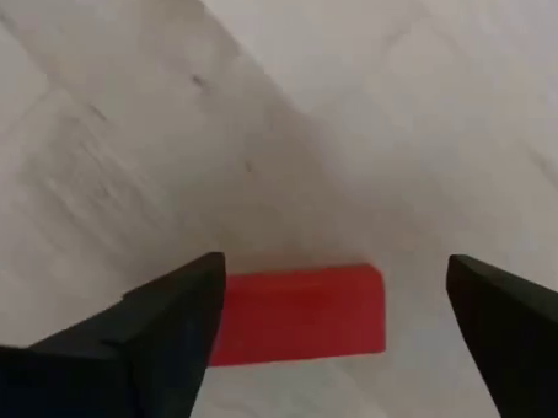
From the wrist camera's point of view, how high or low is the red bar block at pixel (300, 314) relative to the gripper's aim? -> Down: 1.8 centimetres.
How far to the left or right of where the gripper is pointing is the red bar block at pixel (300, 314)? -> Left: 1.2 centimetres.
Find the depth of the red bar block at pixel (300, 314). -> 11.9 centimetres.
